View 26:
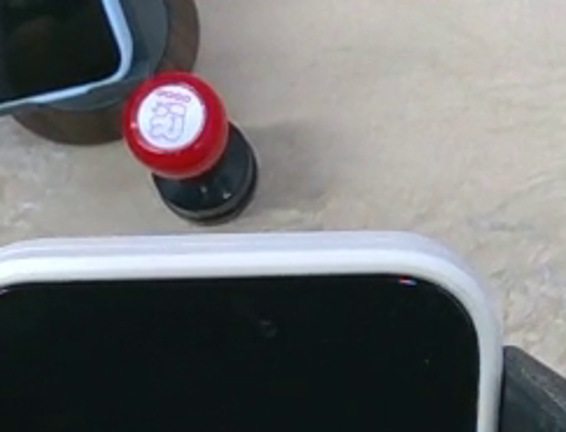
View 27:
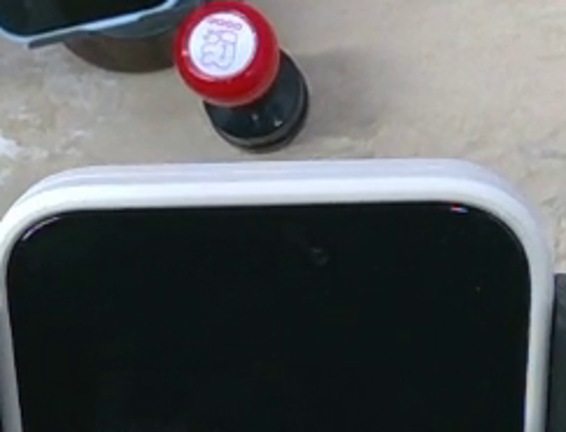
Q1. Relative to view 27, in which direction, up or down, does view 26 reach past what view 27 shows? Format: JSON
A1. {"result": "up"}

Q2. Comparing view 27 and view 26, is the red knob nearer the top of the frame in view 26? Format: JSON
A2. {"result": "no"}

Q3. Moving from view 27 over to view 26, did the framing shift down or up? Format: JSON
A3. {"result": "up"}

